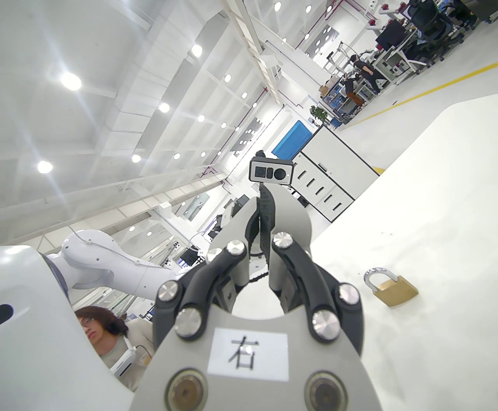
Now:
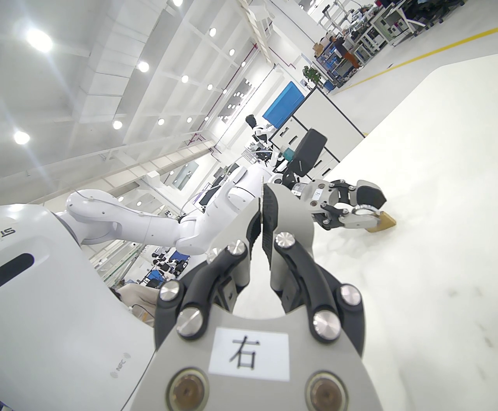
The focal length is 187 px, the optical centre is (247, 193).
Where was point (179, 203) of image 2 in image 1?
[188, 234]
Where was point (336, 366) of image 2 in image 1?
on the gripper
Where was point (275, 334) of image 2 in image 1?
on the gripper
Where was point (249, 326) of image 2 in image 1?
on the gripper
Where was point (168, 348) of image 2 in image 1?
on the gripper
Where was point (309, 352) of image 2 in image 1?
on the gripper
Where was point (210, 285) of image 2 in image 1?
on the gripper
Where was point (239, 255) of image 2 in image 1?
on the gripper
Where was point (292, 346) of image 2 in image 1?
on the gripper
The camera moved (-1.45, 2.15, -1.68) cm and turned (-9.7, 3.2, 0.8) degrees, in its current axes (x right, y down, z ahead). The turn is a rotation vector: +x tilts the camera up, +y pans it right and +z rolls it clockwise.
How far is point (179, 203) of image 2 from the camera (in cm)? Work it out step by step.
In image 1: (188, 234)
Lens distortion: small
Corrected for the turn = (188, 234) rotated by (9.7, -3.2, -0.8) degrees = (178, 203)
Disparity in x = 178 - 179 = -1 px, too small to triangulate
Depth by eye ~ 697.5 cm
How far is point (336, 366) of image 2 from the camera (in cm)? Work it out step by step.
In image 1: it moves with the camera, so can't triangulate
Depth by eye ~ 5.6 cm
